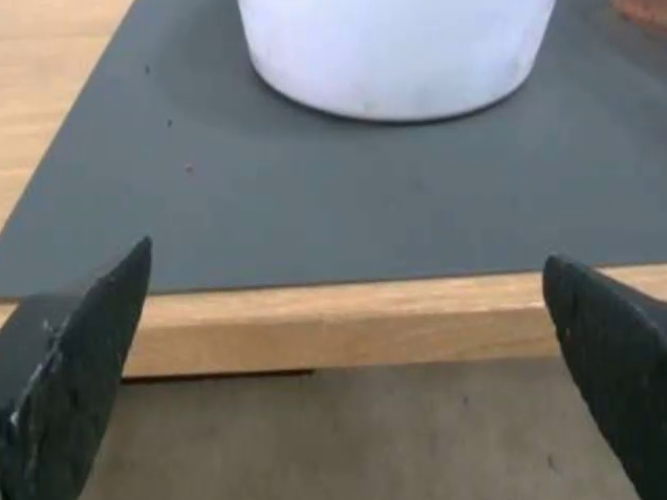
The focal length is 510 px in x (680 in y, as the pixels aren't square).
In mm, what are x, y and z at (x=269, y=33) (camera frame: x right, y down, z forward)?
(-35, -89, 282)

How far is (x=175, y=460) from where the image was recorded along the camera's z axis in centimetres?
102.7

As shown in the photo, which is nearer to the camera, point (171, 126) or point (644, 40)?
point (171, 126)

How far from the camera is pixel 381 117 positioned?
0.281 metres

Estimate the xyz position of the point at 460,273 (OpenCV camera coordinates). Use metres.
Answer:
(0.051, 0.007, 0.211)

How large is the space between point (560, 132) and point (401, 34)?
0.097 metres

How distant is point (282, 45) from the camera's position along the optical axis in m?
0.278

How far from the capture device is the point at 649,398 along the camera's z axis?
0.301ft

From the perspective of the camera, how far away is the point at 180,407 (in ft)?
3.648

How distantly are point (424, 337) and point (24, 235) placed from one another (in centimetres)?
18.0

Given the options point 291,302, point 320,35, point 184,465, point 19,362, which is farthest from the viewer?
point 184,465

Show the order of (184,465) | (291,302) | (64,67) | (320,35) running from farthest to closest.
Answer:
(184,465) > (64,67) > (320,35) > (291,302)

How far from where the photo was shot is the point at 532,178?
9.97 inches

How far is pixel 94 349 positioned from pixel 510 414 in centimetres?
110.3

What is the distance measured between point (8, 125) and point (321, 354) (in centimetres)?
22.7

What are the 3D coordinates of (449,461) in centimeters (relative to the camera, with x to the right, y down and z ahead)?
(22.8, 31.3, 101.4)

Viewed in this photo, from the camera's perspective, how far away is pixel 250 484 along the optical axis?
0.989 meters

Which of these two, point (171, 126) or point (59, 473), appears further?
point (171, 126)

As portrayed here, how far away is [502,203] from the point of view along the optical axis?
240 mm

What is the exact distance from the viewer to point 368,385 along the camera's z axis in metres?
1.146

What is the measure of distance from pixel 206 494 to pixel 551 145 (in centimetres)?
88.7

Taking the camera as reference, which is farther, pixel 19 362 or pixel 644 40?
pixel 644 40

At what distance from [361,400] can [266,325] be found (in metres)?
0.947
